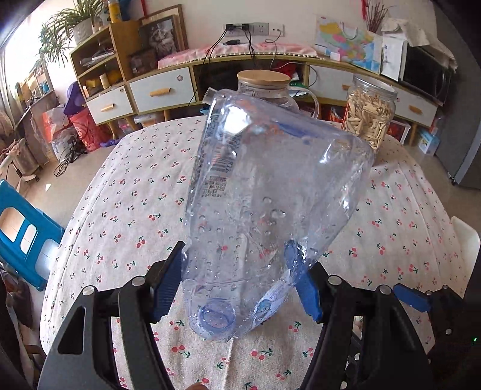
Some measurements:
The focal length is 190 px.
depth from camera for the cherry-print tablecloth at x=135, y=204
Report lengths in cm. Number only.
26.2

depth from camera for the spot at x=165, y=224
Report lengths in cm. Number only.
23.3

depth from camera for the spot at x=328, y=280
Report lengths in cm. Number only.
7.2

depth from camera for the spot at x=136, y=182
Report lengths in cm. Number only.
29.5

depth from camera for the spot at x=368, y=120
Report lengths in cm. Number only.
22.7

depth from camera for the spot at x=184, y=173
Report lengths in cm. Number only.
29.4

